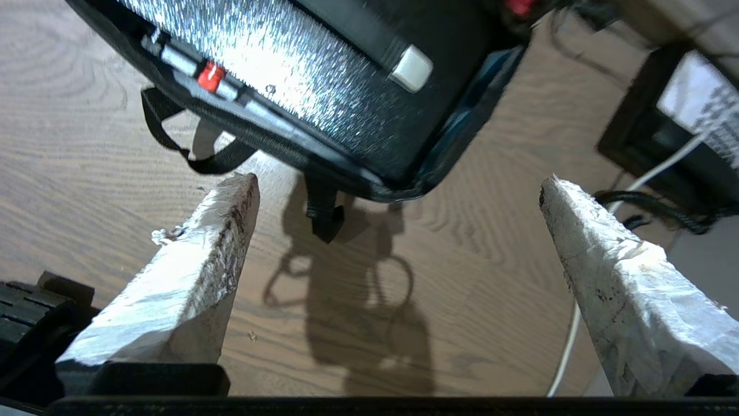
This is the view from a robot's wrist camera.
depth to the point at (694, 187):
50.5 centimetres.
the point at (232, 47) observed depth:
27.4 centimetres.
the point at (421, 104)–the point at (469, 25) distance:
7.7 centimetres.
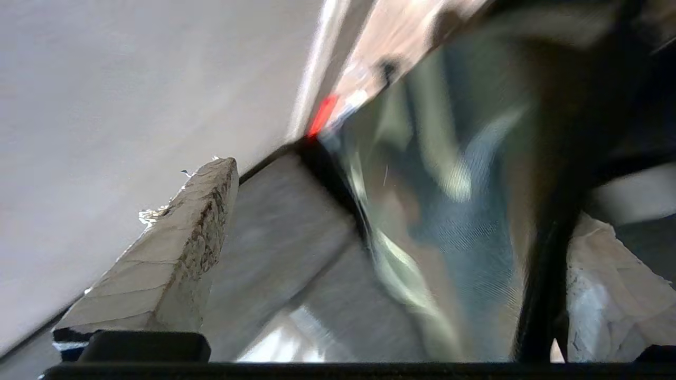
depth to the point at (243, 76):
38.4 centimetres.
the point at (304, 245) observed depth:
72.5 centimetres.
the point at (32, 276)–the point at (326, 69) distance:
48.5 centimetres.
